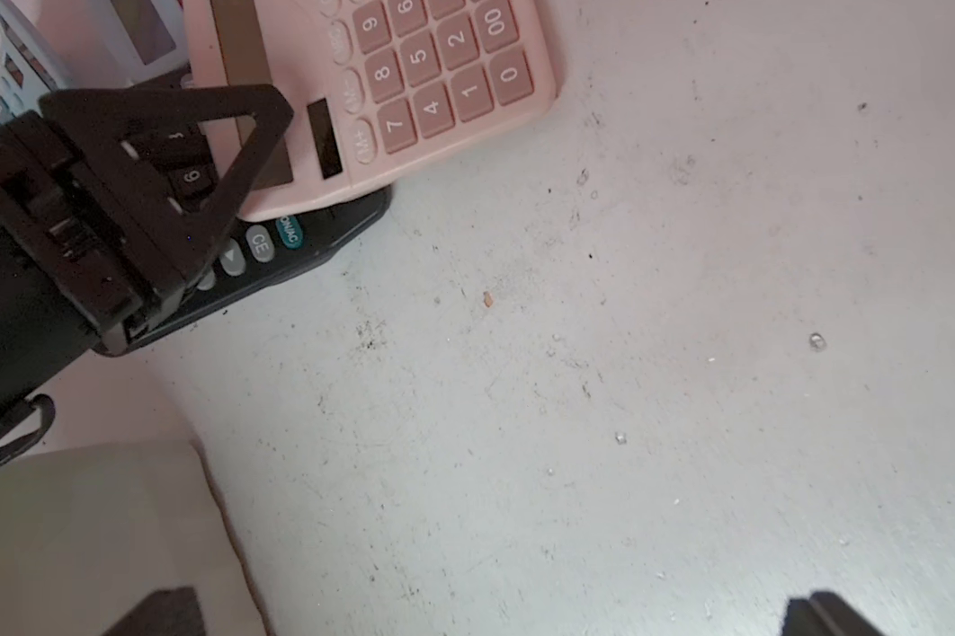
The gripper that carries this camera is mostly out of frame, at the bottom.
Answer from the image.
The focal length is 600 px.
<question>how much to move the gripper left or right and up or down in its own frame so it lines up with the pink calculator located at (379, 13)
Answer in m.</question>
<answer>left by 0.057, up by 0.068</answer>
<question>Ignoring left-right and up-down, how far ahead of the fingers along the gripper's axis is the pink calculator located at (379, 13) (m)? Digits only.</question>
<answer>0.225</answer>
